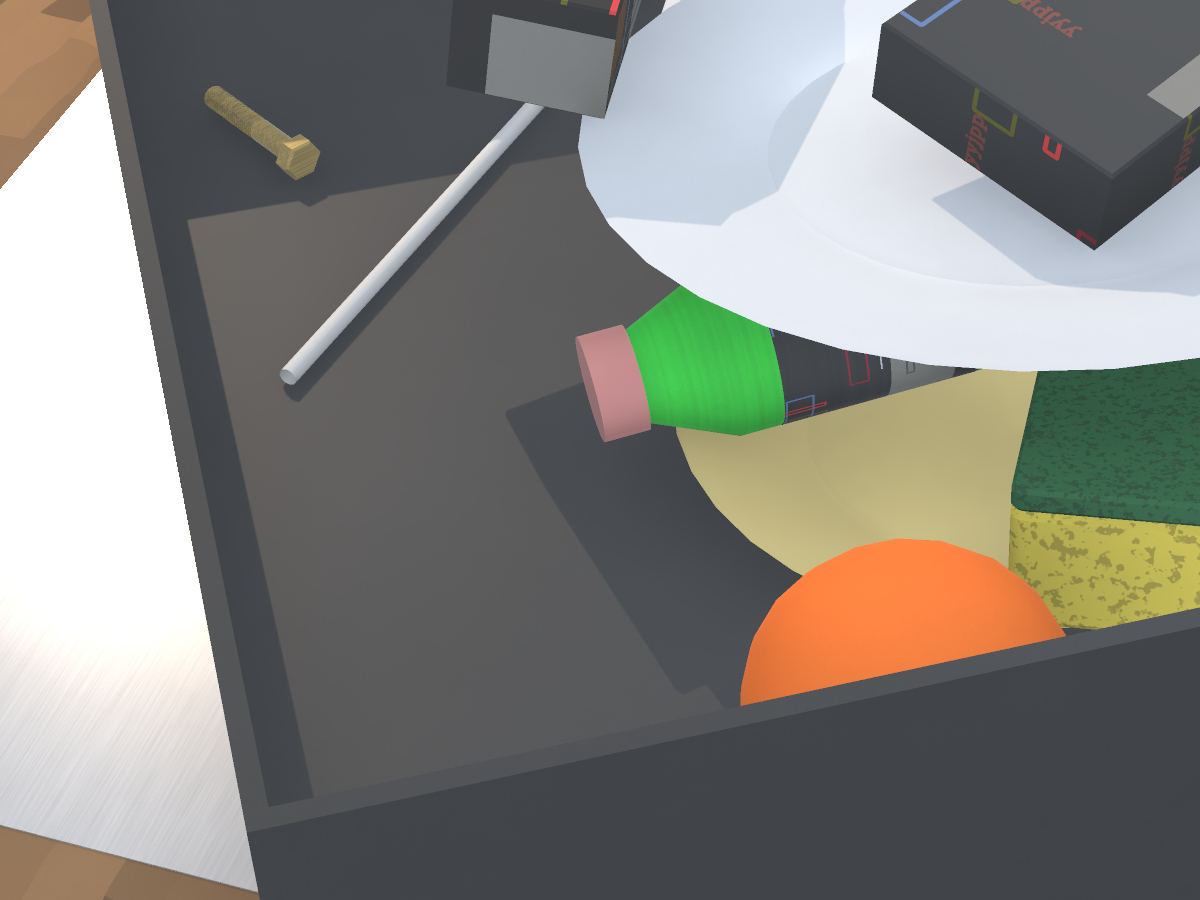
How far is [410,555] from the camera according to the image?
651 mm

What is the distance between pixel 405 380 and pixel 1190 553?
9.92 inches

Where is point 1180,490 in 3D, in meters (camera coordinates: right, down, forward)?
(0.135, 0.009, 0.553)

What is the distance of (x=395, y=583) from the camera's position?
64.3cm

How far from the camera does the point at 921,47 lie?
624 millimetres

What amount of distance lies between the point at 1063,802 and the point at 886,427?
26.5cm

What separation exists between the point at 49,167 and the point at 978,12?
32.8cm

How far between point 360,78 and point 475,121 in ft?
0.16

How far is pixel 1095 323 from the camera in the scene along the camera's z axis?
57.8 centimetres

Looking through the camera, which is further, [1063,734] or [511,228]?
[511,228]

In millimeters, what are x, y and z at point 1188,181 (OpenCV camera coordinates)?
(159, -73, 640)

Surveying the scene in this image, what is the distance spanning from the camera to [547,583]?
0.64 m

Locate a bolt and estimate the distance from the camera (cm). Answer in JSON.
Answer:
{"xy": [265, 133], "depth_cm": 78.3}

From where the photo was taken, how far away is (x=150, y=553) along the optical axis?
65.8cm

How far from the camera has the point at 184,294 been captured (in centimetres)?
73.7

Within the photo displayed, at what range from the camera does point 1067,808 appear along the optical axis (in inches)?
16.73

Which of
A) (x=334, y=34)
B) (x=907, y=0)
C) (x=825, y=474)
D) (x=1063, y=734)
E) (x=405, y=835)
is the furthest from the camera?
(x=334, y=34)

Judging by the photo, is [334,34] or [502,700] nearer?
[502,700]
